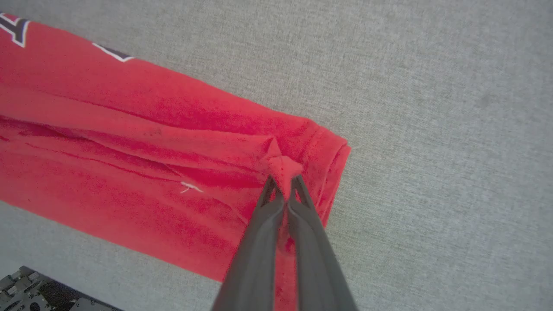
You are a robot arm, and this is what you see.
distance camera the spot at pixel x=97, y=161
Answer in a sentence.
Answer:
From the lens, the spot at pixel x=97, y=161 is about 5.5 inches away.
So how far is the spot at pixel x=113, y=46 from the garment at x=129, y=129? Answer in a sentence.
Answer:
The vector from the spot at pixel x=113, y=46 to the garment at x=129, y=129 has a length of 2.8 inches.
Say the depth of the garment at x=129, y=129. Answer in a sentence.
Answer:
From the viewpoint of this photo, the garment at x=129, y=129 is 4.9 inches away.
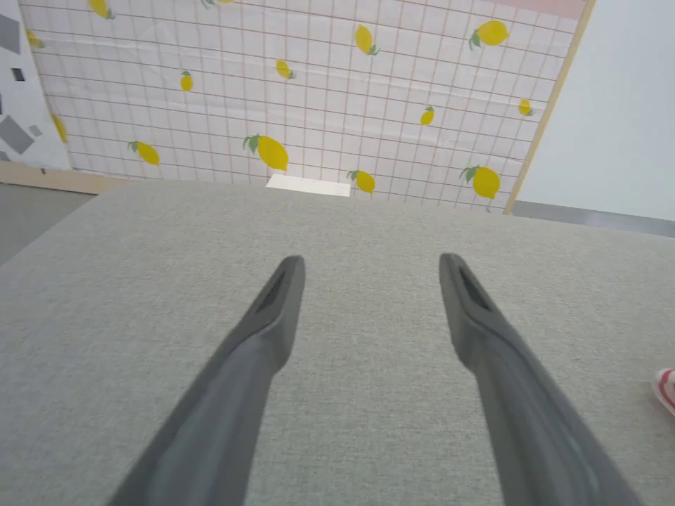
distance camera the lemon-print wall at x=304, y=91
Answer in a sentence.
Answer:
From the lens, the lemon-print wall at x=304, y=91 is about 32.6 inches away.
So how far is the spot at pixel x=118, y=333 from the lemon-print wall at x=304, y=91? Answer in a sentence.
Answer:
The vector from the spot at pixel x=118, y=333 to the lemon-print wall at x=304, y=91 has a length of 29.2 inches.
Say the depth of the spot at pixel x=118, y=333. Answer in a sentence.
Answer:
From the viewpoint of this photo, the spot at pixel x=118, y=333 is 9.7 inches away.
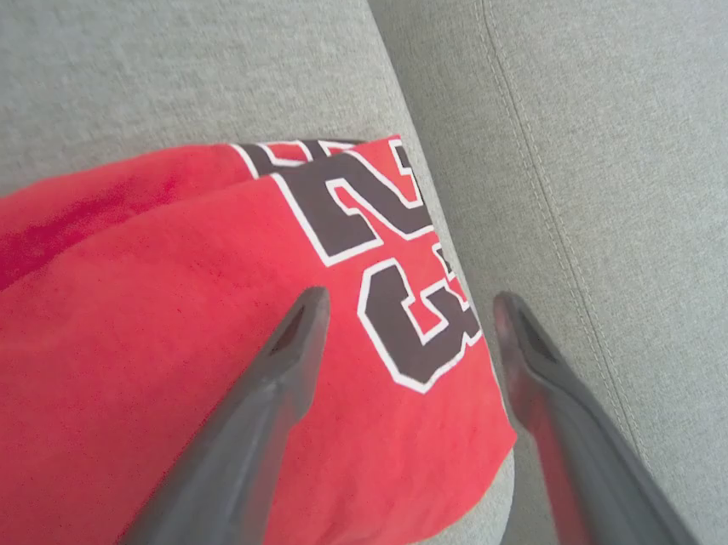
distance camera the spot at pixel x=502, y=236
Answer in a sentence.
Answer:
From the lens, the spot at pixel x=502, y=236 is about 10.6 inches away.
So how far is the garment at x=104, y=314 from the spot at pixel x=587, y=248? Answer in a sentence.
Answer:
The vector from the garment at x=104, y=314 to the spot at pixel x=587, y=248 has a length of 10.2 inches.
Say the depth of the garment at x=104, y=314. Answer in a sentence.
Answer:
From the viewpoint of this photo, the garment at x=104, y=314 is 4.6 inches away.
